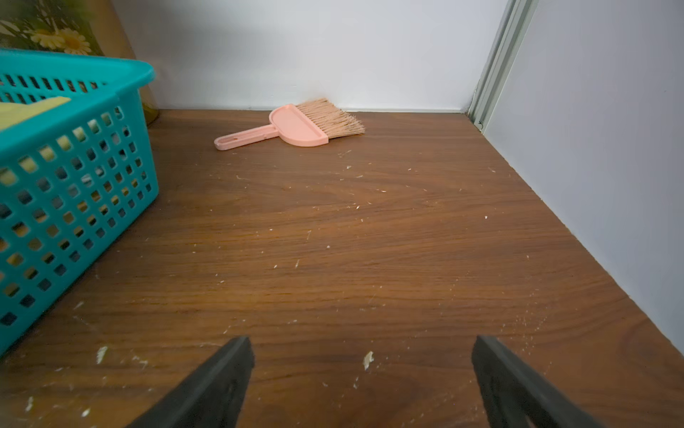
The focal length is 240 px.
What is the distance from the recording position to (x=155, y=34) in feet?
1.145

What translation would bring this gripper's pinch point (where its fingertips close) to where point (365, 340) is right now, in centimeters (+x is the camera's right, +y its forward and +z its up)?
(1.3, 6.9, -3.0)

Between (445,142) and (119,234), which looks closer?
(119,234)

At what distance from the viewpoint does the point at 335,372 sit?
15.0cm

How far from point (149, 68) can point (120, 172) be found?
8.4cm

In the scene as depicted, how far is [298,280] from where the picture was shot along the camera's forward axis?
0.194 m

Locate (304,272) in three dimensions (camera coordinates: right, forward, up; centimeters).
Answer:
(-3.4, 19.9, -4.5)

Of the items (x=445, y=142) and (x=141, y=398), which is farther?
(x=445, y=142)

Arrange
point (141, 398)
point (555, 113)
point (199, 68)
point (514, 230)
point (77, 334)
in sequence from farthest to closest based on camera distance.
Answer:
point (199, 68), point (555, 113), point (514, 230), point (77, 334), point (141, 398)

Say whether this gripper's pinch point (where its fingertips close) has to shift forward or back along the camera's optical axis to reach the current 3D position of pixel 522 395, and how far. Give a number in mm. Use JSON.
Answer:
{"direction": "back", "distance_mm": 31}

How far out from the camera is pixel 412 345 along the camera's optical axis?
0.537 feet

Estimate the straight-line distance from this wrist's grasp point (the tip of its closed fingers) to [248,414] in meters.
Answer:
0.086

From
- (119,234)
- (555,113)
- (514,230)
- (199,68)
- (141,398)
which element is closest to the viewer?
(141,398)

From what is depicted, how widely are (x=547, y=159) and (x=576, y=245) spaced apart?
0.146m

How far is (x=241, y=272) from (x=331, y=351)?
9.5cm

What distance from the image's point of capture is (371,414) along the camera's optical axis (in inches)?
5.36

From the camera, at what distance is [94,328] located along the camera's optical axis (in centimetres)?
16.3

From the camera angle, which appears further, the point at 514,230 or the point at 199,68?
the point at 199,68

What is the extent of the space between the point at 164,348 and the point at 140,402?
2.7 centimetres

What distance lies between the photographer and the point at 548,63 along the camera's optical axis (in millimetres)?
335

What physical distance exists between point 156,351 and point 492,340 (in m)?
0.193

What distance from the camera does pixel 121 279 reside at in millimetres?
189

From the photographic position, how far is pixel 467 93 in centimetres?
44.8

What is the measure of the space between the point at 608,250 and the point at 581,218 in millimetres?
43

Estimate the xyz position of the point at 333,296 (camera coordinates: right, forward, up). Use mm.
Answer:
(-9, 185, -59)

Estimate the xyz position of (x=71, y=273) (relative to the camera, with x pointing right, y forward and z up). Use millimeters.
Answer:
(-200, 174, -40)

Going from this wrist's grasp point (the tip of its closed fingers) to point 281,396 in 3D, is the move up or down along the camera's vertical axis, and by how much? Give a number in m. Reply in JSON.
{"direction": "down", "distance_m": 0.049}
